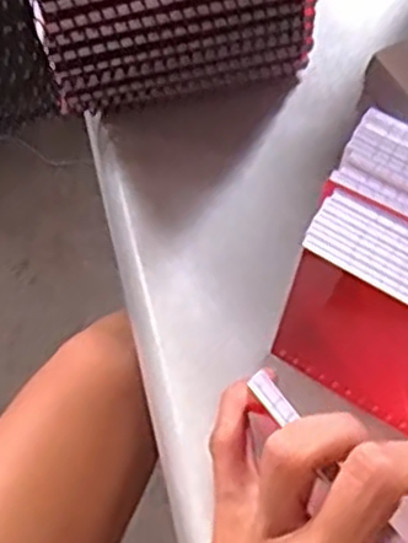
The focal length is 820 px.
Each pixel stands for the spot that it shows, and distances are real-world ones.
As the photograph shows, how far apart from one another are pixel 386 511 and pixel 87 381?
30.5 centimetres

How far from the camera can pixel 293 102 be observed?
423 mm

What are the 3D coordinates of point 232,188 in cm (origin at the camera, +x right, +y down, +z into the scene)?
(1.4, -4.1, 40.4)

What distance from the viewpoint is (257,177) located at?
1.332 ft

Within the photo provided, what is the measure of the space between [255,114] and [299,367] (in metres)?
0.136

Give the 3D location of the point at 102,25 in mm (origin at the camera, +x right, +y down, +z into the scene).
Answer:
(-45, -109, 354)

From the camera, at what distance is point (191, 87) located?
16.38 inches

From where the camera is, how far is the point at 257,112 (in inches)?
16.59

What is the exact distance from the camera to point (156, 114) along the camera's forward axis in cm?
42.2

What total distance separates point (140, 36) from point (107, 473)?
0.277 metres

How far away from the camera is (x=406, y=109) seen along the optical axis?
0.342 metres

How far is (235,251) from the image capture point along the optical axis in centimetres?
39.0

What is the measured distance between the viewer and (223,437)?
0.998 ft

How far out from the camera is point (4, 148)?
4.309 feet

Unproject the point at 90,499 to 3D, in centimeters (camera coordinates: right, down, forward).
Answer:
(-6.7, 13.4, 51.6)

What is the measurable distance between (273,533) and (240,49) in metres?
0.230

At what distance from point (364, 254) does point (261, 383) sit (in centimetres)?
6.1

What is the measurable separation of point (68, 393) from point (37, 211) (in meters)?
0.757
